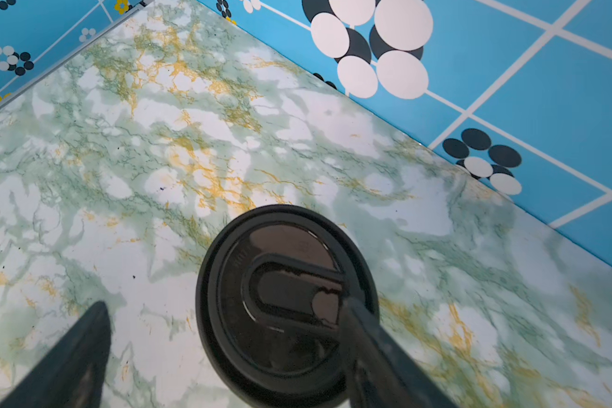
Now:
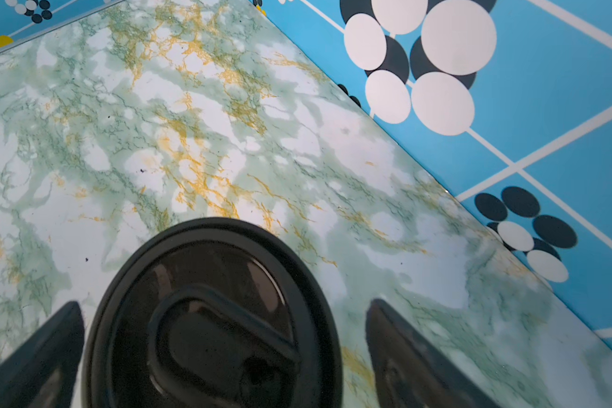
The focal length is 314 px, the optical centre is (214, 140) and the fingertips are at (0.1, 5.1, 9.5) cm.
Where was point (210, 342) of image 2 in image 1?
[286, 286]
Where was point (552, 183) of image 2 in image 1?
[496, 119]
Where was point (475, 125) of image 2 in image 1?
[430, 87]
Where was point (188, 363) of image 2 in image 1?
[278, 303]
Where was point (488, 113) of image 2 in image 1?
[438, 75]
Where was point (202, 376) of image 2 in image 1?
[289, 308]
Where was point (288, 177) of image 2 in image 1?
[289, 163]
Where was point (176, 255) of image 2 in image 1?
[242, 240]
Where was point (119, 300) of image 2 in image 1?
[215, 287]
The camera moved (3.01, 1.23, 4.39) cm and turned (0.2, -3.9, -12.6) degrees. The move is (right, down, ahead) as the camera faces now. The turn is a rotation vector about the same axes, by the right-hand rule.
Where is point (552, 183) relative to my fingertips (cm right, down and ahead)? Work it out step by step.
Same point in image 1: (496, 119)
Lens distortion: small, but non-square pixels can throw off triangulation
Depth by eye ≈ 21.8 cm
Right of the camera = (x − centre x) × depth / focal length = (552 − 214) × 21.8 / 314 = 23.5 cm
Down from the camera = (y − centre y) × depth / focal length = (183 − 140) × 21.8 / 314 = 3.0 cm
Offset = (right, down, depth) − fingertips = (23.5, 3.0, 21.8) − (0.1, 5.1, 9.5) = (23.4, -2.1, 12.3) cm
Between the fingers? no
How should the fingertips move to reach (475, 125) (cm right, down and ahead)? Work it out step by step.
Same point in image 1: (430, 87)
Lens distortion: small, but non-square pixels can throw off triangulation
Depth by eye ≈ 25.0 cm
Right of the camera = (x − centre x) × depth / focal length = (475 − 214) × 25.0 / 314 = 20.8 cm
Down from the camera = (y − centre y) × depth / focal length = (125 − 140) × 25.0 / 314 = -1.2 cm
Offset = (right, down, depth) − fingertips = (20.8, -1.2, 25.0) − (0.1, 5.1, 9.5) = (20.7, -6.3, 15.5) cm
Between the fingers? no
